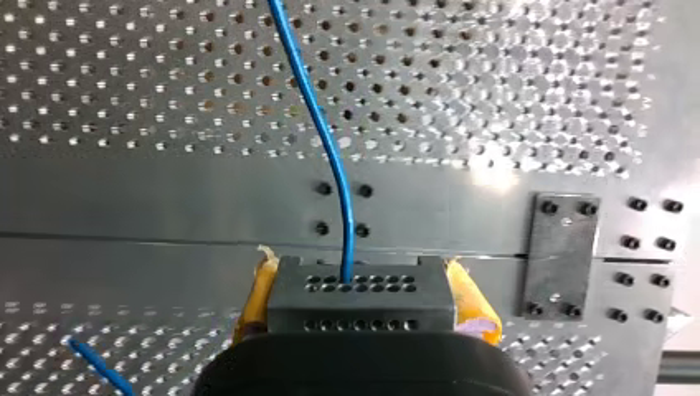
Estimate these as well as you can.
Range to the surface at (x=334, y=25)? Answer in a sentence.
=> It's 13.7 inches away.
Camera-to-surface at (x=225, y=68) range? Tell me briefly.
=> Looks like 13.7 inches.
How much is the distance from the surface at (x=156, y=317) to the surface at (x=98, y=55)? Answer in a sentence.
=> I get 7.6 inches.
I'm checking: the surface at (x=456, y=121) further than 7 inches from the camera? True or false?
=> True
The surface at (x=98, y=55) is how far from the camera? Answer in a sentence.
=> That's 13.5 inches.
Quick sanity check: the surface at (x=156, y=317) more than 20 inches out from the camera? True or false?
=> False
